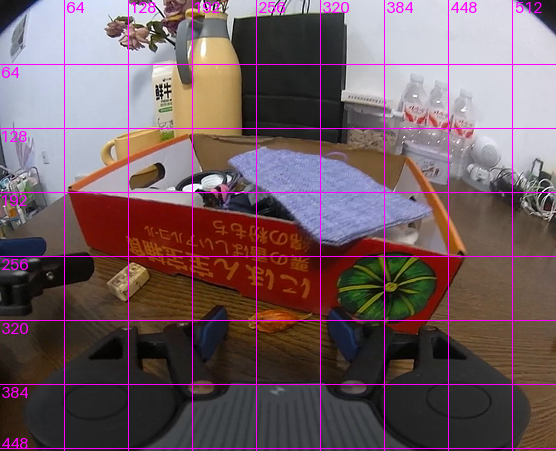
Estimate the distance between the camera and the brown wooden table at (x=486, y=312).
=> 17.0 centimetres
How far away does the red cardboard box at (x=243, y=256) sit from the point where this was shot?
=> 15.9 centimetres
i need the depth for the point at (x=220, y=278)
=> 18.0 centimetres
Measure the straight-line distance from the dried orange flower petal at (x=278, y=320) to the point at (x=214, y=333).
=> 5.5 centimetres
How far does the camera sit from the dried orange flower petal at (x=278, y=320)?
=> 15.7 centimetres
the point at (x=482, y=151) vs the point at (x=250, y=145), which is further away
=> the point at (x=482, y=151)
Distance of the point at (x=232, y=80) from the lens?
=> 39.4 centimetres
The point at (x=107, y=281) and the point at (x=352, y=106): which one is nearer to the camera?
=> the point at (x=107, y=281)
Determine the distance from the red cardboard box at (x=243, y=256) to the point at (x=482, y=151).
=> 60.5 centimetres
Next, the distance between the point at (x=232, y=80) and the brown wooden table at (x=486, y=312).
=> 50.8 centimetres
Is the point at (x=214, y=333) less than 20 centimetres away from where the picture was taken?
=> yep
